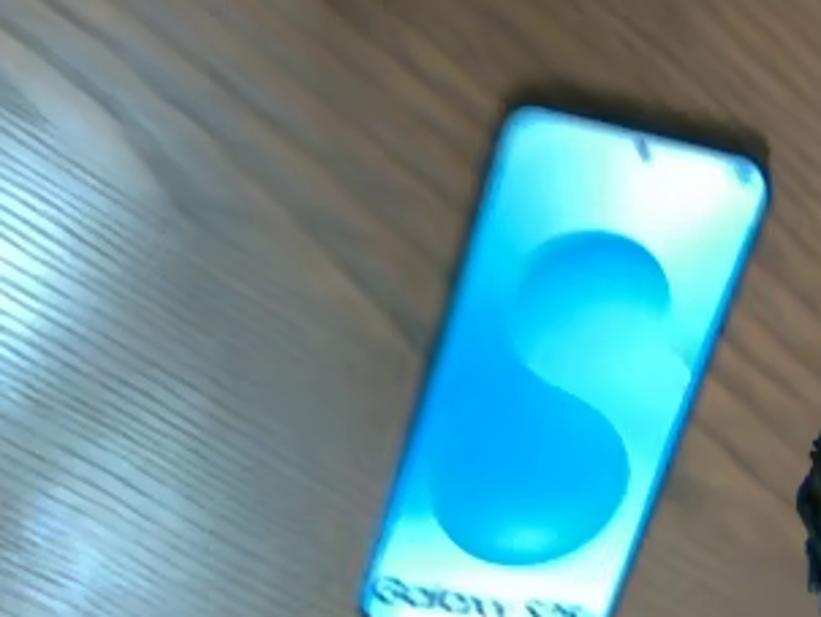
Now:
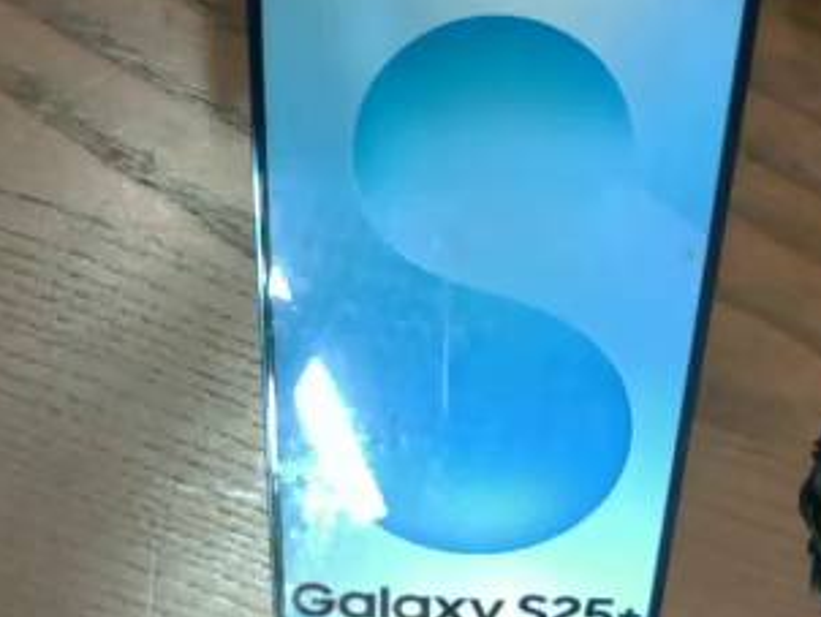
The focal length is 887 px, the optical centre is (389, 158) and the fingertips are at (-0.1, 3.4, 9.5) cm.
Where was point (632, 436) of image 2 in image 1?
[624, 493]
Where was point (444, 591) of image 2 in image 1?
[477, 591]
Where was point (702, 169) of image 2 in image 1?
[700, 339]
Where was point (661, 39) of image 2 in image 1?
[695, 262]
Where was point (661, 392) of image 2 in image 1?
[648, 467]
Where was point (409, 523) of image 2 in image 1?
[468, 539]
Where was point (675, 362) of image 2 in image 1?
[660, 451]
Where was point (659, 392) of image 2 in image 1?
[647, 467]
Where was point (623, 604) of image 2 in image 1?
[589, 613]
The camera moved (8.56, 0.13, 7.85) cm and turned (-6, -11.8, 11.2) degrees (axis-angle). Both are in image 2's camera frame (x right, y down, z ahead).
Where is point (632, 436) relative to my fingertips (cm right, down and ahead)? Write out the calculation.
Same point in image 1: (624, 493)
Lens distortion: small
Corrected for the turn = (624, 493) rotated by (6, 11.8, -11.2) degrees = (879, 342)
Disparity in x = 879 − 632 = 247 px
Pixels from centre = 879 − 389 = 490 px
Depth = (focal length × move right − pixels from centre × move ahead) / disparity = (887 × 8.56 − 490 × 7.85) / 247 = (7592.72 − 3846.5) / 247 = 3746.22 / 247 = 15.2 cm
Right of the camera = (x − centre x) × depth / focal length = (632 − 389) × 15.2 / 887 = 4.2 cm
Down from the camera = (y − centre y) × depth / focal length = (436 − 158) × 15.2 / 887 = 4.8 cm
Offset = (right, down, depth) − fingertips = (4.2, 4.8, 15.2) − (-0.1, 3.4, 9.5) = (4.3, 1.4, 5.7) cm
Between the fingers? no
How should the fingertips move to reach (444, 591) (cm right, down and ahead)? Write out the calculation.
Same point in image 1: (477, 591)
Lens distortion: small
Corrected for the turn = (477, 591) rotated by (6, 11.8, -11.2) degrees = (735, 457)
Disparity in x = 735 − 444 = 291 px
Pixels from centre = 735 − 389 = 346 px
Depth = (focal length × move right − pixels from centre × move ahead) / disparity = (887 × 8.56 − 346 × 7.85) / 291 = (7592.72 − 2716.1) / 291 = 4876.62 / 291 = 16.8 cm
Right of the camera = (x − centre x) × depth / focal length = (444 − 389) × 16.8 / 887 = 1.0 cm
Down from the camera = (y − centre y) × depth / focal length = (591 − 158) × 16.8 / 887 = 8.2 cm
Offset = (right, down, depth) − fingertips = (1.0, 8.2, 16.8) − (-0.1, 3.4, 9.5) = (1.1, 4.8, 7.3) cm
Between the fingers? no
